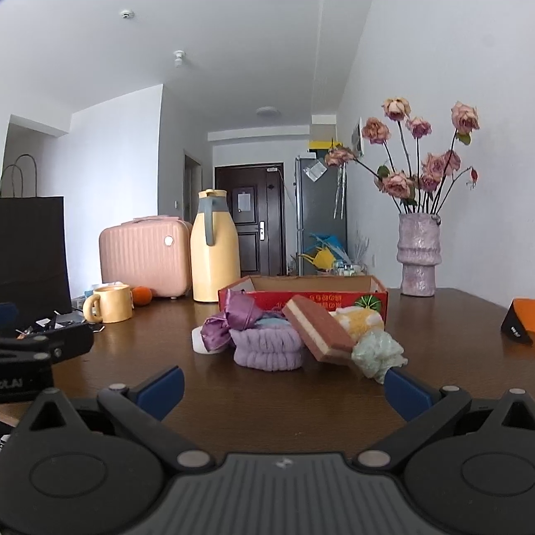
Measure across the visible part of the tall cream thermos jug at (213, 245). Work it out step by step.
Actual size: about 13.3 cm
Edges: (191, 246), (238, 244)
Size in the image = sqrt((238 - 191)^2 + (246 - 244)^2) = 47 px
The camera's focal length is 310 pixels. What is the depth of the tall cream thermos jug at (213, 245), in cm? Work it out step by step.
Distance = focal length * actual size / size in the image = 310 * 13.3 / 47 = 87.7 cm
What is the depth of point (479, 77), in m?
0.60
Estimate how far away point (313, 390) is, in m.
0.35
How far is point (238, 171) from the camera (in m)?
4.88
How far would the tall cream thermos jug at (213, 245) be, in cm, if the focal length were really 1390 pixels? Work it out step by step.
Distance = focal length * actual size / size in the image = 1390 * 13.3 / 47 = 393.3 cm
